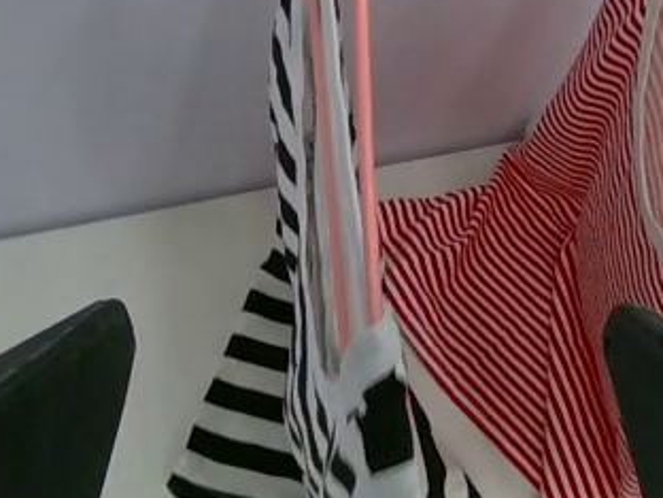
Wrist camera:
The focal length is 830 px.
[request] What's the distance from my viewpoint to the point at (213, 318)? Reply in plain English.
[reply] From the viewpoint of this photo, the point at (213, 318) is 25.1 inches away.
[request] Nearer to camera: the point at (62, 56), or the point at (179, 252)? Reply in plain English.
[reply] Weighing the point at (62, 56) against the point at (179, 252) for camera distance, the nearer is the point at (62, 56).
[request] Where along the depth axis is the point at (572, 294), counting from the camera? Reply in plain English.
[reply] The image puts the point at (572, 294) at a depth of 26.2 inches.
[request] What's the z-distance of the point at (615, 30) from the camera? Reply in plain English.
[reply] The point at (615, 30) lies at roughly 19.9 inches from the camera.
